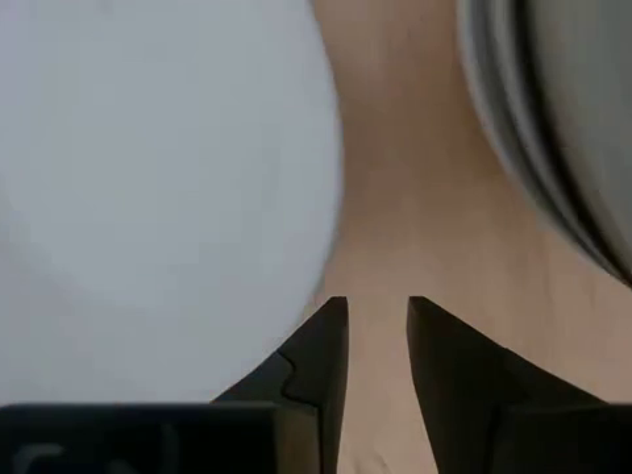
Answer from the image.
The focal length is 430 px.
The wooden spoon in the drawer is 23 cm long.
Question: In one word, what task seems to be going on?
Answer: Grasping

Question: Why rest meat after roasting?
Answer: Resting lets the juices settle so the meat stays moist when cut.

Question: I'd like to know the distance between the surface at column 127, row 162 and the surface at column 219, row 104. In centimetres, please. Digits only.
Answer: 4.2

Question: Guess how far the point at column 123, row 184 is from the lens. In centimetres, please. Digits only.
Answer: 16.5

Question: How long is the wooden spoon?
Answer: The wooden spoon is 23 cm long.

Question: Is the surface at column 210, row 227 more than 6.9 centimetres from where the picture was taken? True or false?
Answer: True

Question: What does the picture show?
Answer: A dark two-fingered gripper is above a light wooden surface, with a round white dish on the left and part of a rounded, pale grey object at the upper right.

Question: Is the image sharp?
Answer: No, rather blurry

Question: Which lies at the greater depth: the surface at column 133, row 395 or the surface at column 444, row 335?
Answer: surface at column 133, row 395

